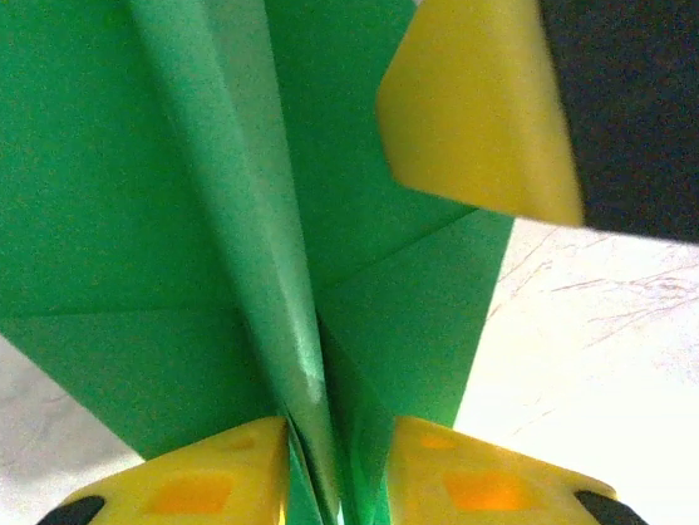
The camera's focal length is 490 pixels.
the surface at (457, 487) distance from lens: 2.8 in
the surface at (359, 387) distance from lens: 4.2 in
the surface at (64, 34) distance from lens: 3.5 in
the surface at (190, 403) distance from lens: 3.9 in
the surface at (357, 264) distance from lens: 4.4 in
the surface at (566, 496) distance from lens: 2.5 in
